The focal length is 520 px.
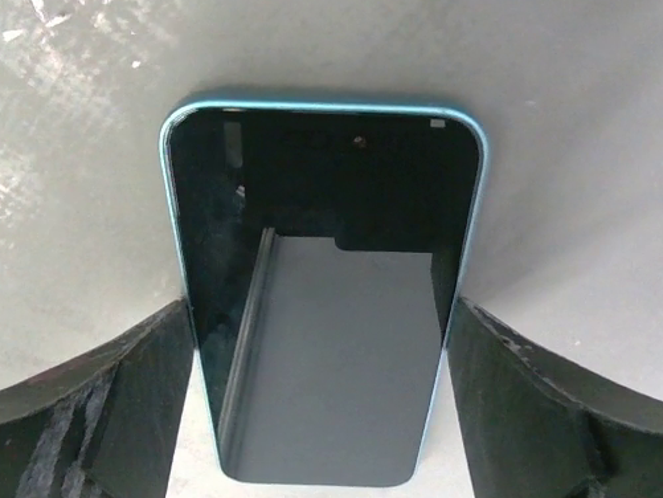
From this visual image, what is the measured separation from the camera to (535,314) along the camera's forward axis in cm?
15.3

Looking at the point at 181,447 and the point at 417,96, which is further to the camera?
the point at 181,447

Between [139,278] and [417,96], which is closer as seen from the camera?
[417,96]

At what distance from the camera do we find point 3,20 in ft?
0.341

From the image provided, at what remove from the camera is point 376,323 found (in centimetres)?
15.4

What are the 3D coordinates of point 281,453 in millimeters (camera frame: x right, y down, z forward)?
(-18, 75, 190)

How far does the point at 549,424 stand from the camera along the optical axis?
0.081 m

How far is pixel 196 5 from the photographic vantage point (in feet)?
0.337

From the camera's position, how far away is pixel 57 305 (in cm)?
15.0

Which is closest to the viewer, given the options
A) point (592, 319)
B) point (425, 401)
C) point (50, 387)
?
point (50, 387)

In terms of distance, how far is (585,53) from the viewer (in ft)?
0.356

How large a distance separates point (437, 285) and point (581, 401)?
0.068m

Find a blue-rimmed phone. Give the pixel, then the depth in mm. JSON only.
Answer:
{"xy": [324, 301], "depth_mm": 148}

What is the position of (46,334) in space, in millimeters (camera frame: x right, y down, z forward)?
(-86, 26, 157)

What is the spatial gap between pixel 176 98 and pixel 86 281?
2.45 inches

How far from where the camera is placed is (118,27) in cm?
10.5

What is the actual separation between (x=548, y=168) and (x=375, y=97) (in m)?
0.046

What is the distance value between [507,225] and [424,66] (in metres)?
0.049
